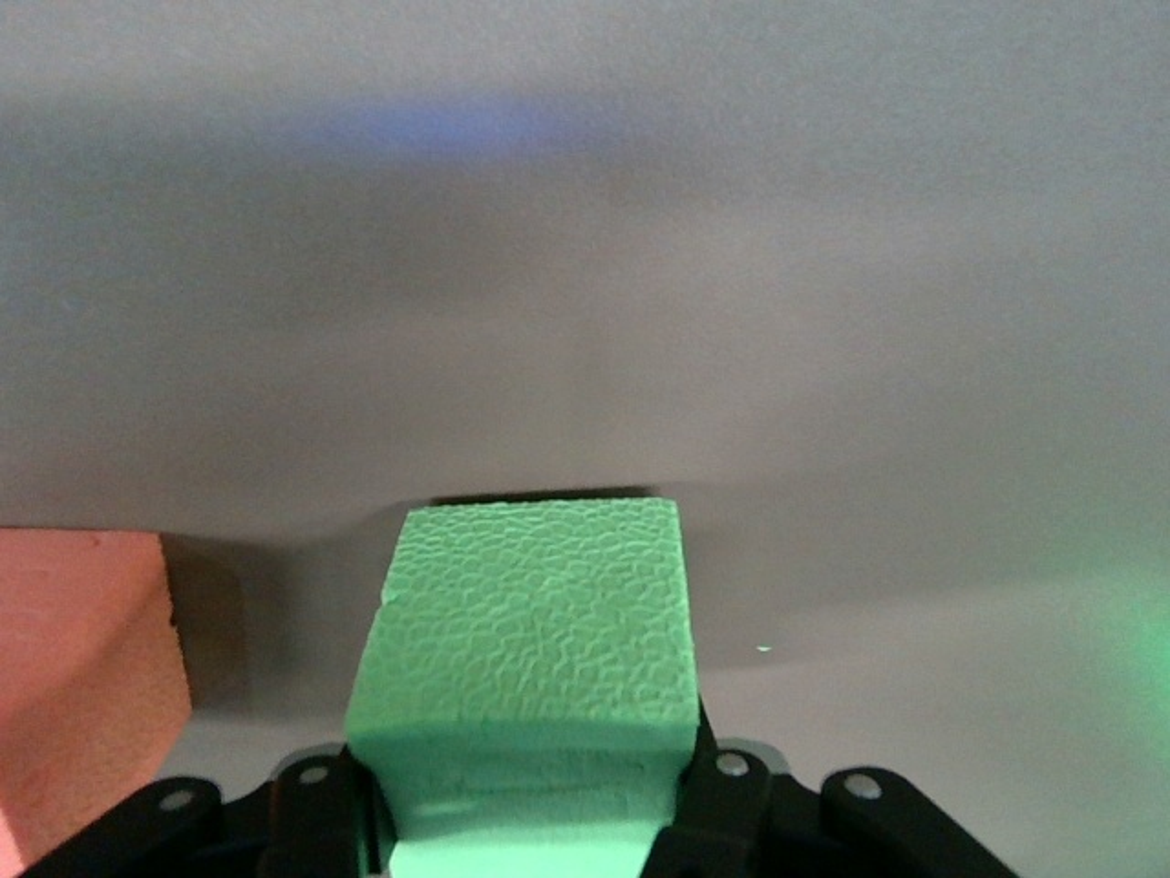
I'm curious, is the green block at (525,699) narrower than 20 millimeters?
Answer:
Nope
Horizontally in the image, is the green block at (525,699) on the left or the right of the orange block at (95,703)?
Answer:
Right
